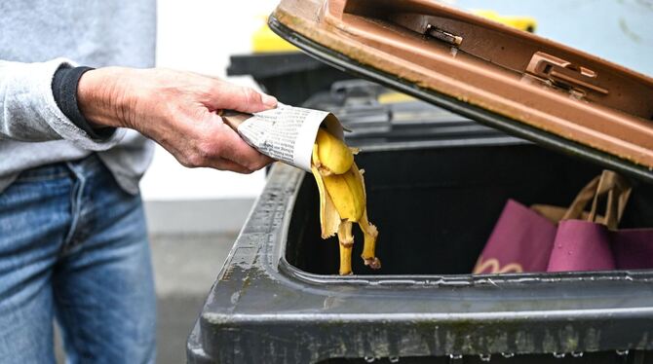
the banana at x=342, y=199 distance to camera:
103.9 centimeters
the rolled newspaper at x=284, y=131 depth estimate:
101.3 centimeters
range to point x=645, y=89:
109.8 centimeters
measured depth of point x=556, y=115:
98.3 centimeters
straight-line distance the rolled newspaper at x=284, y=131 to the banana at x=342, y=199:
9.0 centimeters
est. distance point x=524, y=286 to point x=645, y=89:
28.7 centimeters
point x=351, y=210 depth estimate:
103.8 centimeters
